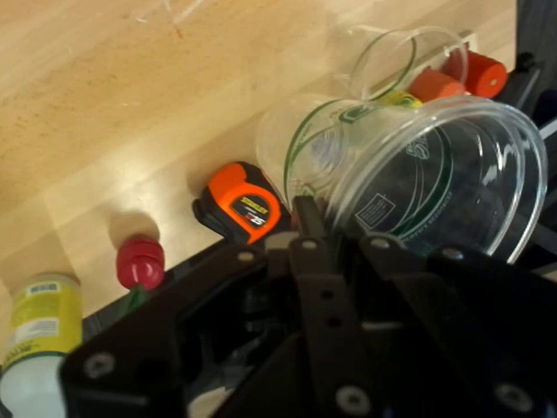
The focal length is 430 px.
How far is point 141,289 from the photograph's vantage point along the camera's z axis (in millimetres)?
407

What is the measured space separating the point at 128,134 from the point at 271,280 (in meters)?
0.302

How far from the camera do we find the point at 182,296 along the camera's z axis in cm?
10.1

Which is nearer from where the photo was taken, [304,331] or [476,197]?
[304,331]

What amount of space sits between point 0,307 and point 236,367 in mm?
414

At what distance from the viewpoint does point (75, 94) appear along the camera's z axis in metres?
0.343

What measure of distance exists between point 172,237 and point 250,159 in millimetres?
120

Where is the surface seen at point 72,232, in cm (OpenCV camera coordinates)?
(-20.2, 2.3, 40.6)

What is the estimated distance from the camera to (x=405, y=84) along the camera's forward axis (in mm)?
445

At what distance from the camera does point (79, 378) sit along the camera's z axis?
0.075 metres

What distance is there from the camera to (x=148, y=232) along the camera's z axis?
1.437ft

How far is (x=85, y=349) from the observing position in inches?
3.31

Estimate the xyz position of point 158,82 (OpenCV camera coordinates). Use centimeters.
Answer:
(-10.4, -10.9, 36.2)

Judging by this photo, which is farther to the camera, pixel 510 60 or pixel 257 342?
pixel 510 60

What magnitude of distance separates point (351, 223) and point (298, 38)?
0.943 feet

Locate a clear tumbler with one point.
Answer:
(362, 157)

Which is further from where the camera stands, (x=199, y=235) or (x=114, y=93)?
(x=199, y=235)

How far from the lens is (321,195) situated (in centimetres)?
16.4
